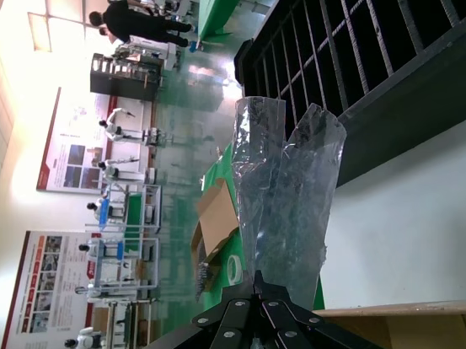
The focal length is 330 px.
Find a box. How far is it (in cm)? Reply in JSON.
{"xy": [216, 227], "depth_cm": 118.7}
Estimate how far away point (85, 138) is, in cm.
768.1
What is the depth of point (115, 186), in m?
6.840
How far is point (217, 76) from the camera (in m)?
4.113
